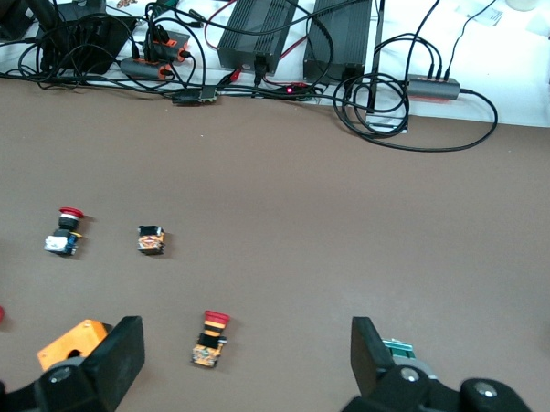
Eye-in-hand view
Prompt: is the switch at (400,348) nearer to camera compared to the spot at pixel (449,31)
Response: Yes

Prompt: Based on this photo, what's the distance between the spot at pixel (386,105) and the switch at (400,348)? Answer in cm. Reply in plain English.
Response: Between the spot at pixel (386,105) and the switch at (400,348), the distance is 44.3 centimetres.

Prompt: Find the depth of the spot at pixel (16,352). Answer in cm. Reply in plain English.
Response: The z-distance from the camera to the spot at pixel (16,352) is 54.2 centimetres.

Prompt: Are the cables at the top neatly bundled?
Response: No, the cables are loosely tangled.

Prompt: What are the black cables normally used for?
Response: They are normally used to carry power or data between devices.

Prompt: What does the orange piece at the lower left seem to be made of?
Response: Plastic

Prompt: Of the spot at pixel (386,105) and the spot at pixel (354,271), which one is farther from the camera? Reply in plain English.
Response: For the spot at pixel (354,271) versus the spot at pixel (386,105), the deeper object is the spot at pixel (386,105).

